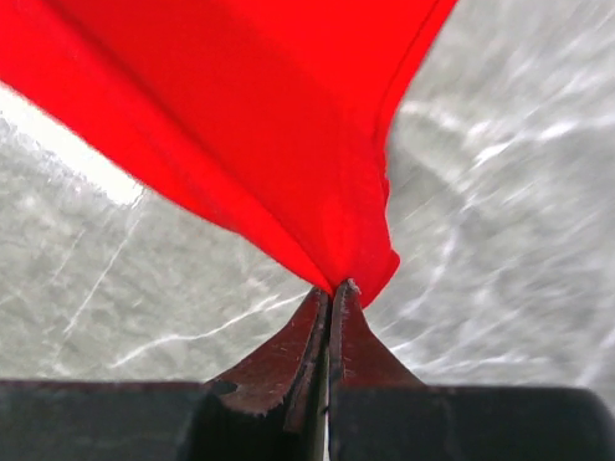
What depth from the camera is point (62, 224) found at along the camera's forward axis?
0.294 metres

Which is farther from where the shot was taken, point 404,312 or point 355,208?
point 404,312

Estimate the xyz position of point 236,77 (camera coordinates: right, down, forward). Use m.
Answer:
(-0.038, -0.084, 0.273)

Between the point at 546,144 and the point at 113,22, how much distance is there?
0.821ft

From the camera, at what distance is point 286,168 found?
0.906ft

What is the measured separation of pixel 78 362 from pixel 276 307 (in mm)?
124

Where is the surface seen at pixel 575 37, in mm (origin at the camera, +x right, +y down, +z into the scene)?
(156, -112, 271)

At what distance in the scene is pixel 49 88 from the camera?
0.902ft

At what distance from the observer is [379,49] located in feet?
0.885

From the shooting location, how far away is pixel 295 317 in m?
0.116

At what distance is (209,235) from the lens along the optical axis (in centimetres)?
29.3

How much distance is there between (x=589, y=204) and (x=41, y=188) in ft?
1.063

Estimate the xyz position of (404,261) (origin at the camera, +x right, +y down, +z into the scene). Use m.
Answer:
(0.059, 0.019, 0.293)

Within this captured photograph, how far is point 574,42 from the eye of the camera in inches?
10.70

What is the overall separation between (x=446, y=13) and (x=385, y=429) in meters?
0.282

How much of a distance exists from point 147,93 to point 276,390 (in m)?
0.236

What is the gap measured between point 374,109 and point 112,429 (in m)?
0.262

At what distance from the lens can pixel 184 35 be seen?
0.269 meters

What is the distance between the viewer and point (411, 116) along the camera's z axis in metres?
0.280

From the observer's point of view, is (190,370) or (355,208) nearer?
(355,208)

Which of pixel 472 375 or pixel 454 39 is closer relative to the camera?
pixel 454 39
